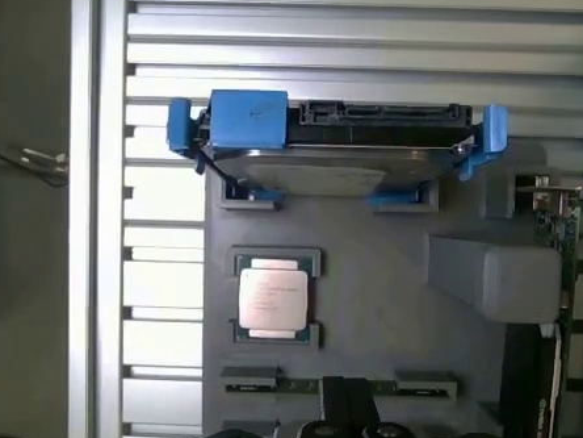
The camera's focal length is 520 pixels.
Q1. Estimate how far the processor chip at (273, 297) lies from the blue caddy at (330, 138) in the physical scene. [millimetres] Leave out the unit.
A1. 157

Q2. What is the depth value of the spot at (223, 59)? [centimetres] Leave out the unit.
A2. 34.5

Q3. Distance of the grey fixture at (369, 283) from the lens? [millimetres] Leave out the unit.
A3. 330

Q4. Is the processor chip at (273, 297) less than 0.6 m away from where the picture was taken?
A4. yes

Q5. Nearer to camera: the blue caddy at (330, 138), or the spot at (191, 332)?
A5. blue caddy at (330, 138)

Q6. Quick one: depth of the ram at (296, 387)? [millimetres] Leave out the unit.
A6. 330

